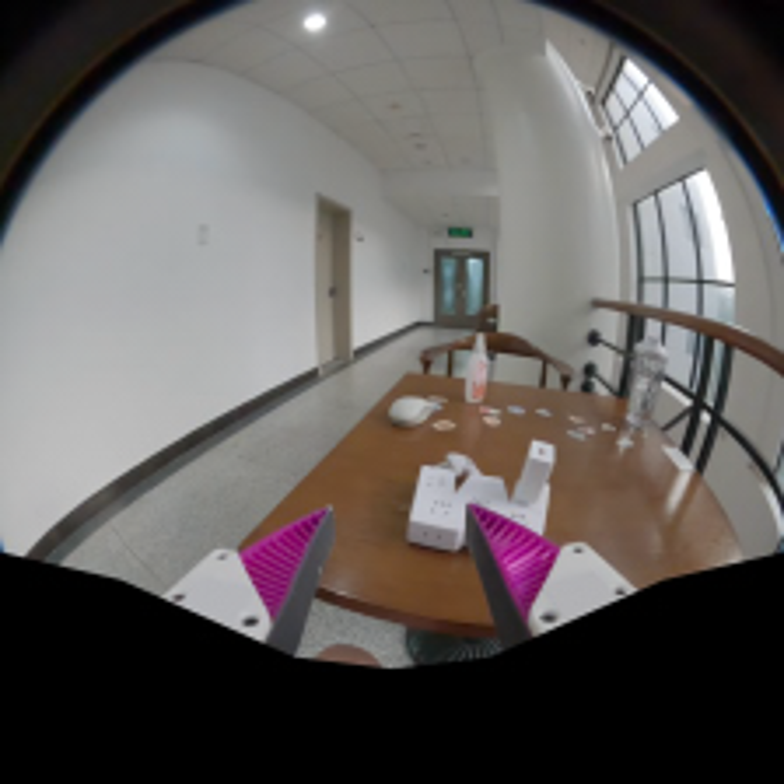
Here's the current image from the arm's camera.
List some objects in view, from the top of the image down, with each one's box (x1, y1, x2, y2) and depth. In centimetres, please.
1. brown wooden chair: [420, 332, 574, 388]; 130.0 cm
2. white spray bottle: [466, 332, 490, 402]; 63.1 cm
3. white computer mouse: [388, 396, 438, 427]; 54.4 cm
4. white box: [511, 441, 556, 504]; 27.8 cm

